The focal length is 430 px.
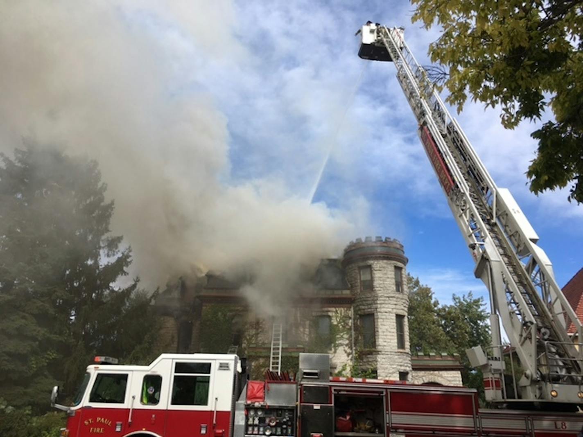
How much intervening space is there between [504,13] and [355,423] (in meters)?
7.09

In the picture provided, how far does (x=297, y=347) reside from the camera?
21.9 m

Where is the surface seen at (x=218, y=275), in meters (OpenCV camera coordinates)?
(-4.17, 3.26, 24.52)

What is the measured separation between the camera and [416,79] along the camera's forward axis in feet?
43.8

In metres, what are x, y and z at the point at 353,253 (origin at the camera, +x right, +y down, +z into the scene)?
(3.50, 1.99, 24.55)

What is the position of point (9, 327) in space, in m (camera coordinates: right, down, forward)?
(-9.83, 3.82, 15.06)

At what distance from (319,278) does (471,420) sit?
17.3 meters

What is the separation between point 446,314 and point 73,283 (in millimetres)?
25697

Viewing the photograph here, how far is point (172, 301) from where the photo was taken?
2370 cm

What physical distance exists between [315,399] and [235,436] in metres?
1.56

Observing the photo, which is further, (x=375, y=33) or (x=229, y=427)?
(x=375, y=33)

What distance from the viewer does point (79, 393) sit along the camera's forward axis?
26.1ft

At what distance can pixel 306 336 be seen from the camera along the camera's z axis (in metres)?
22.6

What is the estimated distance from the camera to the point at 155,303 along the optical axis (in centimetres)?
2295

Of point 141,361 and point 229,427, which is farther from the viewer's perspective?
point 141,361

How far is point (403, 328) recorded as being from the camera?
22.8 metres

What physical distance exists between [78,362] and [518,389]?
15.1 metres

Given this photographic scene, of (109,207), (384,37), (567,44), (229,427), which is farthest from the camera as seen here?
(109,207)

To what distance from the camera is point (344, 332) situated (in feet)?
74.7

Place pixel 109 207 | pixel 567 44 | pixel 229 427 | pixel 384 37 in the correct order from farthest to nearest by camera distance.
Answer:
pixel 109 207 > pixel 384 37 > pixel 229 427 > pixel 567 44

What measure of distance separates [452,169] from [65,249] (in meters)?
15.3

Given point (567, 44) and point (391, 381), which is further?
point (391, 381)

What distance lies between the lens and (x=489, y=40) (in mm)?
6160
